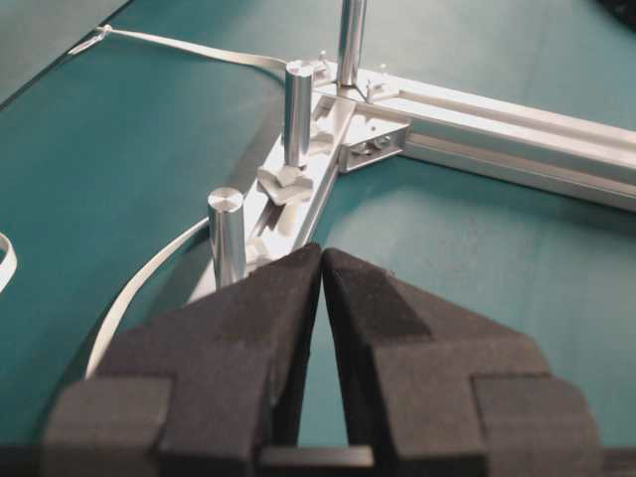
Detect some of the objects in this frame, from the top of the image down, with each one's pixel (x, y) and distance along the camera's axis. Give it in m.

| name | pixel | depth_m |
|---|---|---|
| silver metal cylinder | [356, 54] | 0.331 |
| white strap | [263, 62] | 0.408 |
| silver metal cylinder | [299, 78] | 0.262 |
| aluminum profile frame | [378, 117] | 0.336 |
| silver metal cylinder | [225, 206] | 0.212 |
| white strap | [110, 322] | 0.268 |

